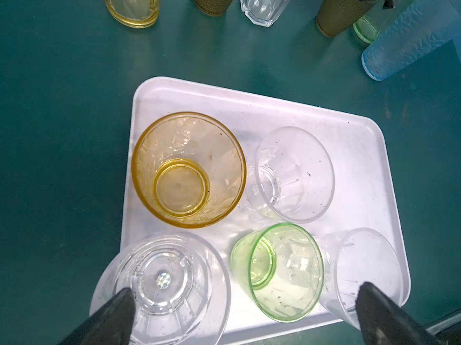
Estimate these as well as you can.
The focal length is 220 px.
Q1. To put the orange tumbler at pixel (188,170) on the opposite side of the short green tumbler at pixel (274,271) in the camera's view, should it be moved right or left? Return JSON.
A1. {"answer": "right"}

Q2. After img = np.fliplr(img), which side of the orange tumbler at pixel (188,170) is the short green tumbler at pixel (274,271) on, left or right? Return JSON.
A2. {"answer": "left"}

